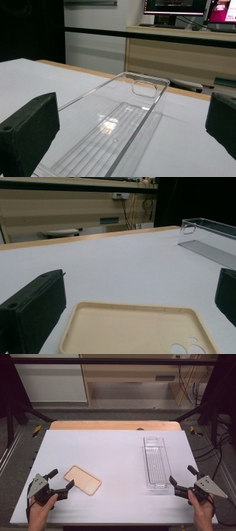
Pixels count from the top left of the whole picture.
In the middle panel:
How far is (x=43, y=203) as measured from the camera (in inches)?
50.58

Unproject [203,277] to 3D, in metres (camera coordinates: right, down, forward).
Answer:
(0.177, 0.024, 0.323)

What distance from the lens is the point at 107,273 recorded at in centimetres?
31.4

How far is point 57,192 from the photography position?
1.292 m

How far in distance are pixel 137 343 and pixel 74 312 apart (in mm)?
90

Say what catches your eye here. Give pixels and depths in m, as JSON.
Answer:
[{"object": "case", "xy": [133, 330], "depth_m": 0.199}]

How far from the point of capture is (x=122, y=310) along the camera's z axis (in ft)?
0.750

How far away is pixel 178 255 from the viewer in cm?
40.8

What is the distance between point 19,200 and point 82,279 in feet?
4.055

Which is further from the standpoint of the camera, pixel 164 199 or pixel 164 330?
pixel 164 199

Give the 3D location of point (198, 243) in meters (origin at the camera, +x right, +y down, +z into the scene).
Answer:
(0.224, -0.061, 0.439)

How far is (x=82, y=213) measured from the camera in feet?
4.857

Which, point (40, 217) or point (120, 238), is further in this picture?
point (40, 217)

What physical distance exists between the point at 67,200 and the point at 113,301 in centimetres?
133.5

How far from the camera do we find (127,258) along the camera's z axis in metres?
0.375

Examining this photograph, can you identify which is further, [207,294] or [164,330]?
[207,294]

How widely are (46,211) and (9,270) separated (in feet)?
3.887

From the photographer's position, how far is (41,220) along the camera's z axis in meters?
1.344
